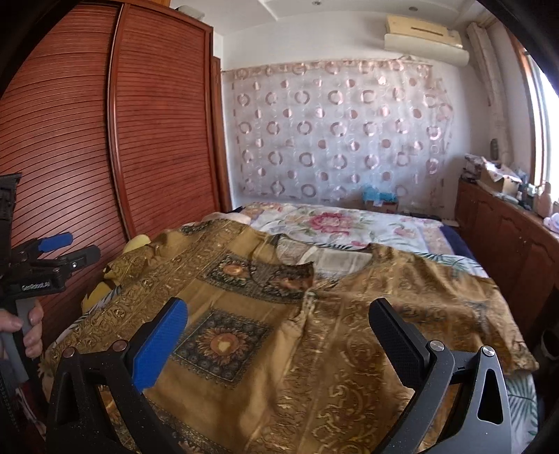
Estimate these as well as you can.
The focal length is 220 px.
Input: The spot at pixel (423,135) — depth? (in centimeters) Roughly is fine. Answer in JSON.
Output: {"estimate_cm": 143}
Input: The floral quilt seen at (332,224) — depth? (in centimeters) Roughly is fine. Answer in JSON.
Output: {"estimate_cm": 119}
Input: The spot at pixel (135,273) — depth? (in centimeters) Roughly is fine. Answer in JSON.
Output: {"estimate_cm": 32}
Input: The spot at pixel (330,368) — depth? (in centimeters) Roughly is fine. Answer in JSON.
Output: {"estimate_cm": 18}
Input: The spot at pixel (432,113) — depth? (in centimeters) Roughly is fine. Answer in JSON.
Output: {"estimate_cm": 130}
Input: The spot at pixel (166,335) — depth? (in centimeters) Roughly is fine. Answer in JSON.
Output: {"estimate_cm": 8}
